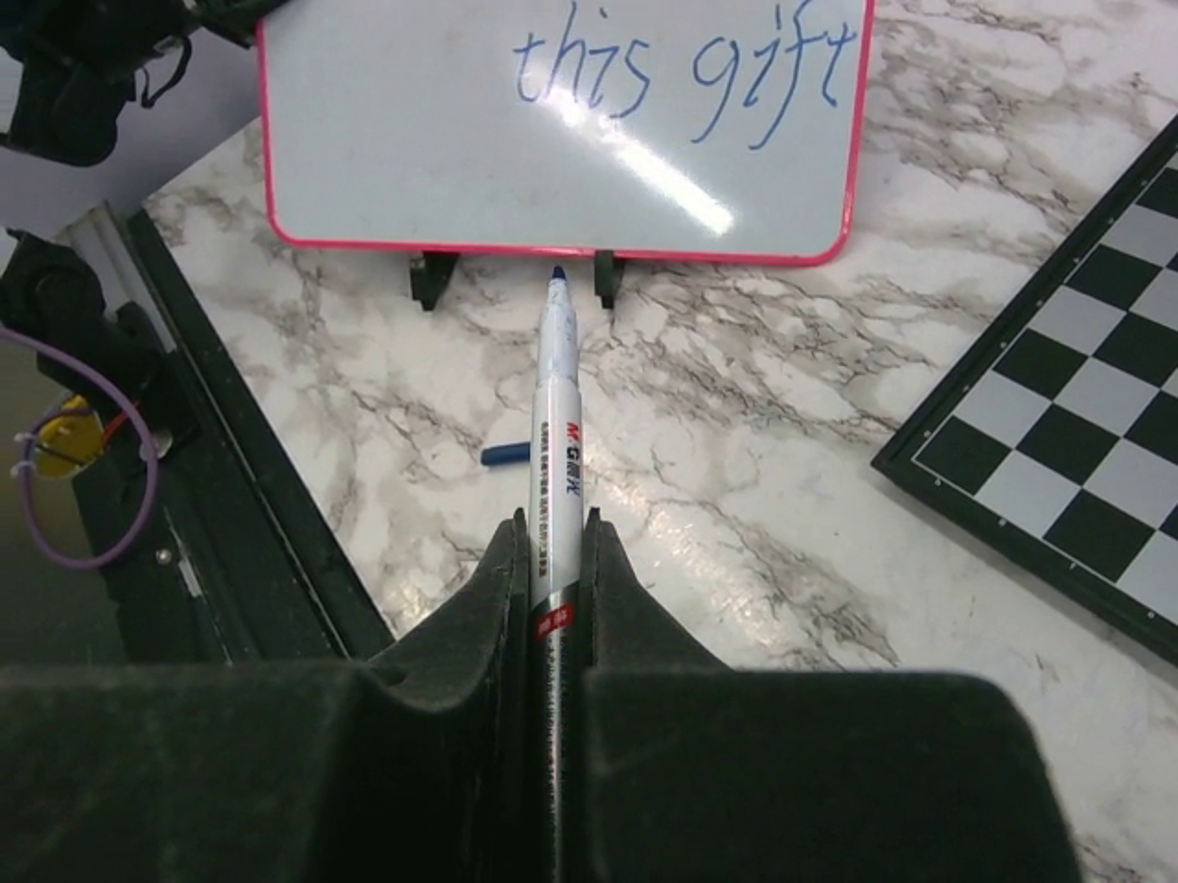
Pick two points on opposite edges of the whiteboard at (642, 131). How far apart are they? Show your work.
Real span ≈ 40.9 cm
Opposite edges: (265, 131), (858, 131)
Span in the image = 858 − 265 = 593 px
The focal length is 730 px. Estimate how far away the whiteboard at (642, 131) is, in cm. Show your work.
Depth = focal length × real span ÷ span in the image = 730 × 40.9 ÷ 593 = 50.3 cm
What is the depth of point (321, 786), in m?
0.03
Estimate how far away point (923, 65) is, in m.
0.55
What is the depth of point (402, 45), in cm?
48.6
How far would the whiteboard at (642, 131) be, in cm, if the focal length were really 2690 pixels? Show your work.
Depth = focal length × real span ÷ span in the image = 2690 × 40.9 ÷ 593 = 185.5 cm
